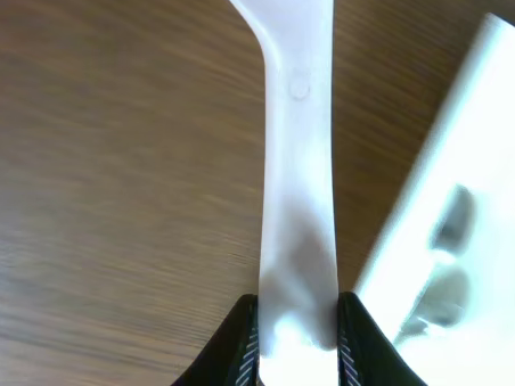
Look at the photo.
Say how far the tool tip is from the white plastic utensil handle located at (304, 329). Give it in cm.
0.4cm.
